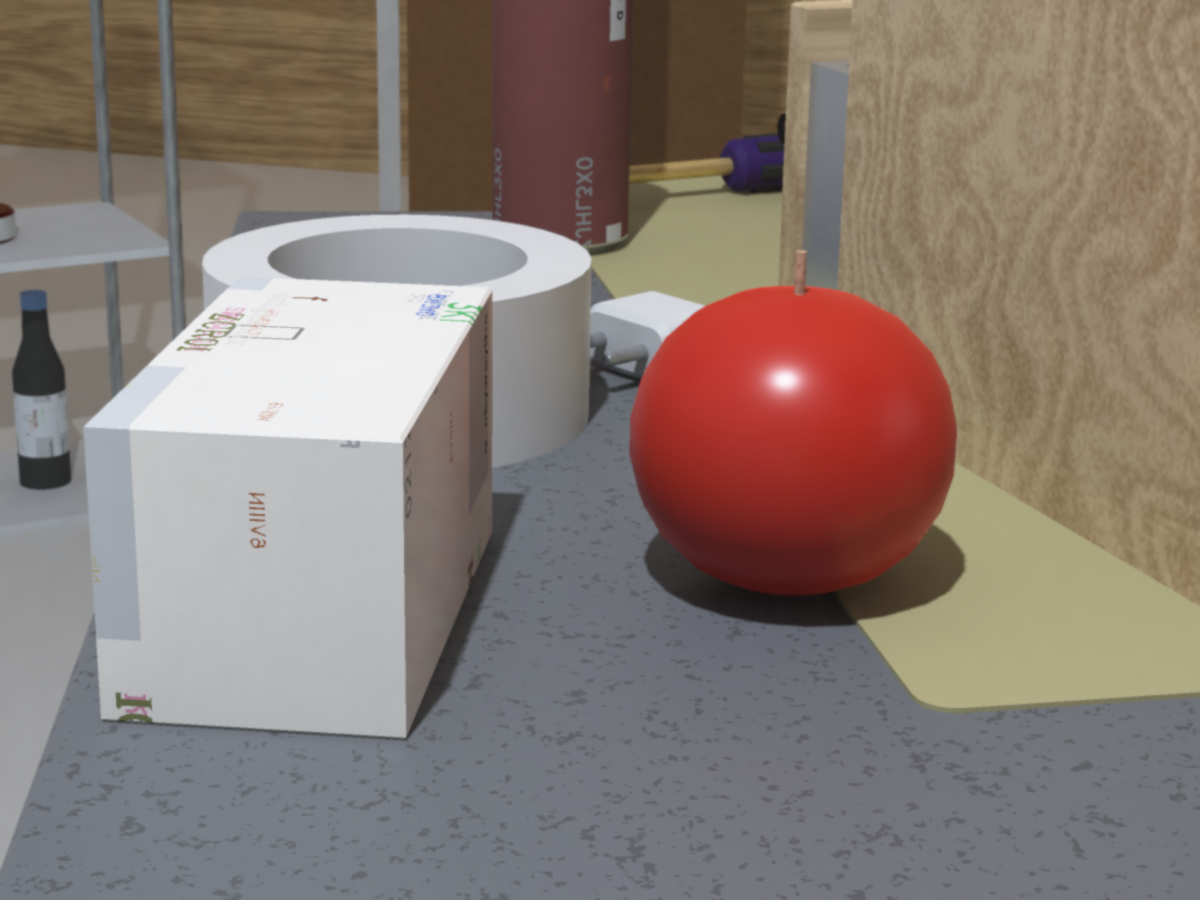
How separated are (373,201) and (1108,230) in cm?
368.4

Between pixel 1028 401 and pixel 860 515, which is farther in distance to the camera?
pixel 1028 401

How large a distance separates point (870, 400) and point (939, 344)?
0.456 ft

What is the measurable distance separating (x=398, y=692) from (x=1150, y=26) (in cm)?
23.8

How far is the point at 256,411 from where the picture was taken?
1.479ft

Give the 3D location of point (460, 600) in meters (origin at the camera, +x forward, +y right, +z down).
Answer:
(0.522, -0.033, 0.035)

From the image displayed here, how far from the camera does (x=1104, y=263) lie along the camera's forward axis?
0.550 metres

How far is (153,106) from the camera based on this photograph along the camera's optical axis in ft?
14.756

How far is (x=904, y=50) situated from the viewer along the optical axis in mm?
629

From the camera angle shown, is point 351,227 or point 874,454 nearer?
point 874,454

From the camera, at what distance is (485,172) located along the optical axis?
292.4 cm

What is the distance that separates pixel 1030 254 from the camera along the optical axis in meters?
0.580

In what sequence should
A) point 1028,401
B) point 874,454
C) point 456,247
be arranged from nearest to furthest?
point 874,454 < point 1028,401 < point 456,247

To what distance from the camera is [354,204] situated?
4.139 metres

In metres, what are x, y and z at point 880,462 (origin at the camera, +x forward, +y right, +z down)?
(0.495, 0.063, 0.003)

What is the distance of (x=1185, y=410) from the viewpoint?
52.7cm

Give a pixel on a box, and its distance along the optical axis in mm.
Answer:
[293,507], 443 mm

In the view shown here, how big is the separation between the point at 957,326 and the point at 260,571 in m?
0.247
